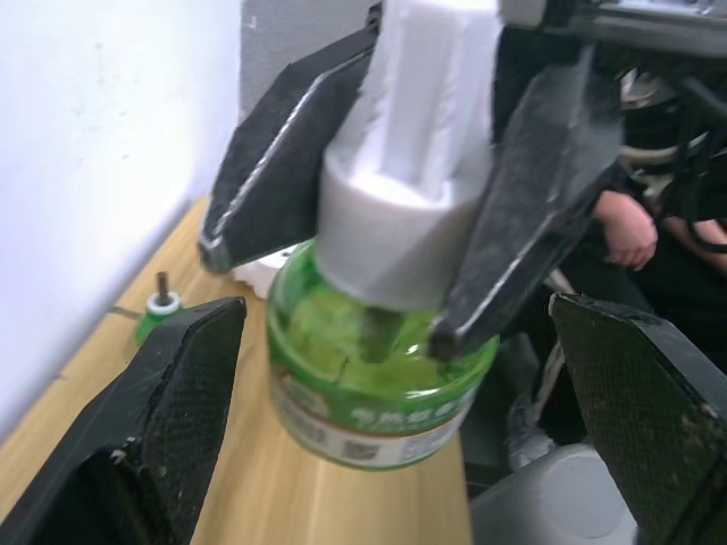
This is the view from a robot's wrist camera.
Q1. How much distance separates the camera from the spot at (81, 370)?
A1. about 13.0 inches

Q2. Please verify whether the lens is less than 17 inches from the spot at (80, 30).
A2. yes

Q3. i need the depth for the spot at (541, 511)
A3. about 12.7 inches

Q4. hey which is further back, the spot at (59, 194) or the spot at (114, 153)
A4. the spot at (114, 153)

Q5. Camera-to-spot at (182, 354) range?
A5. about 2.8 inches

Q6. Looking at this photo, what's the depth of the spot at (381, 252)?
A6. about 2.9 inches

